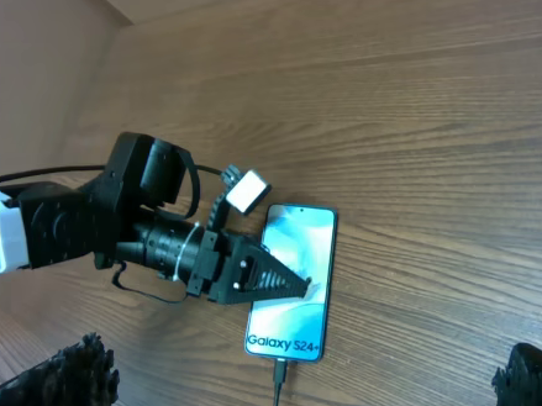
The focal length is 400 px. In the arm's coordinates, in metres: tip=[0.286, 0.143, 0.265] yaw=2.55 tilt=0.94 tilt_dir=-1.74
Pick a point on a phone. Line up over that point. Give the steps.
Phone: at (285, 328)
Going straight down, the gripper lands at: (483, 378)
Error right in the picture ≈ -0.178 m
Error up in the picture ≈ 0.046 m
Picture right, in the arm's axes = (cos(yaw), sin(yaw)) = (cos(2.55), sin(2.55)) = (-0.830, 0.558)
Picture up, in the arm's axes = (-sin(yaw), cos(yaw)) = (-0.558, -0.830)
Move = error right × picture right + error up × picture up = -0.178 × (-0.830, 0.558) + 0.046 × (-0.558, -0.830) = (0.122, -0.138) m
New position = tip + move = (0.286, 0.143) + (0.122, -0.138) = (0.408, 0.005) m
Length of the move = √(0.122² + (-0.138)²) = 0.184 m
Lined up already (within 0.02 m)? 0.184 ≥ 0.02, so no
